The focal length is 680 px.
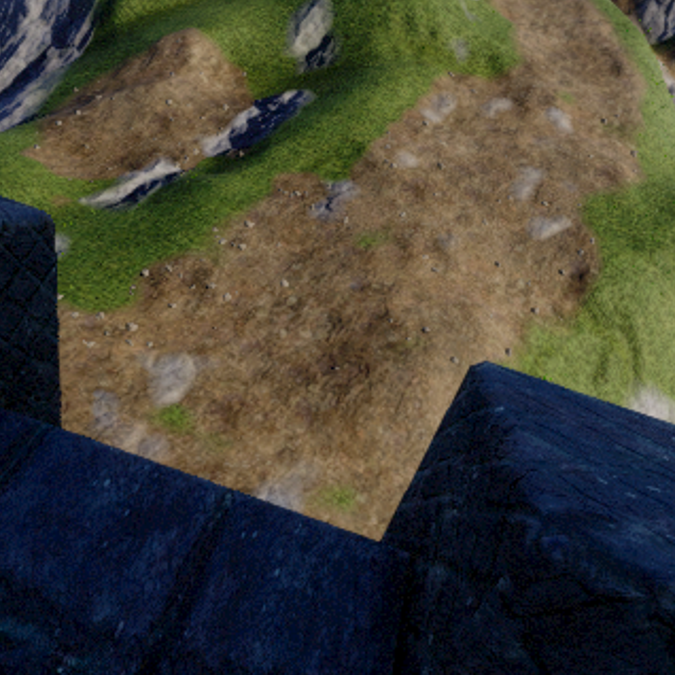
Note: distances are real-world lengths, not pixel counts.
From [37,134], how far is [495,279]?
66.4 ft

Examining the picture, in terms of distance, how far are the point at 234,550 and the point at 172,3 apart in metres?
38.9

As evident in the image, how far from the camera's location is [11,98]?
1347 inches

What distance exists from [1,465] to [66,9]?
1659 inches

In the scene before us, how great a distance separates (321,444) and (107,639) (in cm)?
1701

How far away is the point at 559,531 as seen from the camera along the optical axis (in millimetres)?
1243

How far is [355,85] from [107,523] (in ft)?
99.3

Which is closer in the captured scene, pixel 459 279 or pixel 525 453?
pixel 525 453

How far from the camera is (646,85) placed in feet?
112

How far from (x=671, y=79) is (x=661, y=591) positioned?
47.8 metres

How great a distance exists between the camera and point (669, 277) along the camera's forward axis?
25.5 meters

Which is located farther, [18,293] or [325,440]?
[325,440]

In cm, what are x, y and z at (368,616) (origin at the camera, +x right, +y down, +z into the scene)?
(9, 88, 210)

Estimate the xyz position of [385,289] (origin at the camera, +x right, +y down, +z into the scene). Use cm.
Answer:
(151, -151, 2221)

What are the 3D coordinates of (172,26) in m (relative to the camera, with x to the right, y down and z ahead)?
(-8.14, -15.20, 33.63)

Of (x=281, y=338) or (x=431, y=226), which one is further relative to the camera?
(x=431, y=226)

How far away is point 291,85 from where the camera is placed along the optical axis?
32.1 m

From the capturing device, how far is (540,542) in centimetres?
125

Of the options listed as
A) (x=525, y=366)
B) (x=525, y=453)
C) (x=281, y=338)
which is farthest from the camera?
(x=525, y=366)

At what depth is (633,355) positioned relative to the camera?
24682 mm

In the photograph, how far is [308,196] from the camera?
999 inches

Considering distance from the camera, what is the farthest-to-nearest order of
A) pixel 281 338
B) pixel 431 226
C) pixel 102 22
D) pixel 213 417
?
1. pixel 102 22
2. pixel 431 226
3. pixel 281 338
4. pixel 213 417

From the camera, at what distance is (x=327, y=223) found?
2439cm
